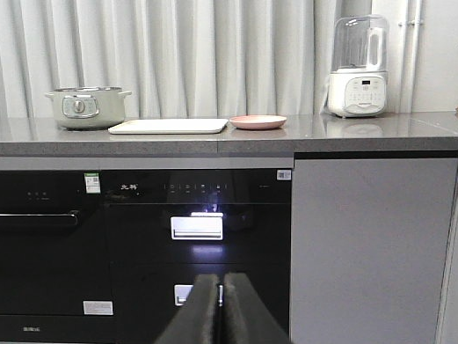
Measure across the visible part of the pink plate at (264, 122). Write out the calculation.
Real span ≈ 18.5 cm
Edge pixels: (229, 122), (285, 122)
Apparent span = 285 − 229 = 56 px
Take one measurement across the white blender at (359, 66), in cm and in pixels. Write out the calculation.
Real span ≈ 21.9 cm
Edge pixels: (331, 66), (386, 66)
Apparent span = 386 − 331 = 55 px
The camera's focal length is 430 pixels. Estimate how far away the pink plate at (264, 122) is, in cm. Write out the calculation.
Distance = focal length × real span / apparent span = 430 × 18.5 / 56 = 142.1 cm
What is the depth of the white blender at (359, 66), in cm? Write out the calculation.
Distance = focal length × real span / apparent span = 430 × 21.9 / 55 = 171.2 cm
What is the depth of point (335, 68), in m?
1.765
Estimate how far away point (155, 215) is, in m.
1.378
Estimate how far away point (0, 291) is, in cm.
149.8
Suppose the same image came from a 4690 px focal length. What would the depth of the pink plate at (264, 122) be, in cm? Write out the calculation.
Distance = focal length × real span / apparent span = 4690 × 18.5 / 56 = 1549.4 cm
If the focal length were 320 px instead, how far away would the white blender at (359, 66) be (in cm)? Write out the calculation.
Distance = focal length × real span / apparent span = 320 × 21.9 / 55 = 127.4 cm
